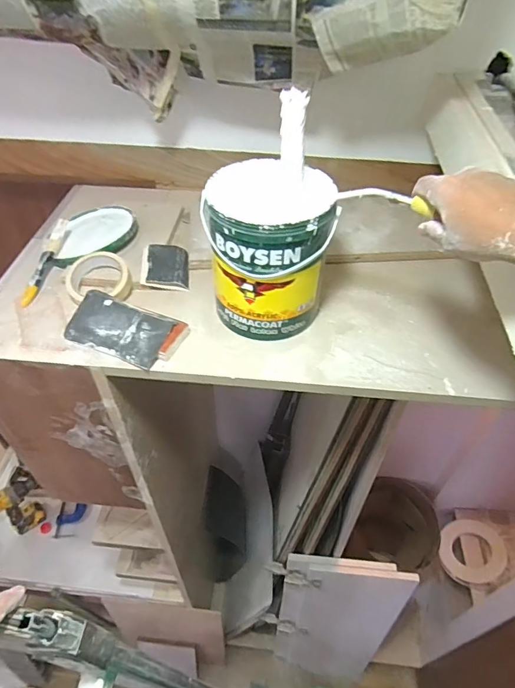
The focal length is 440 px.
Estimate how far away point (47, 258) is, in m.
0.744
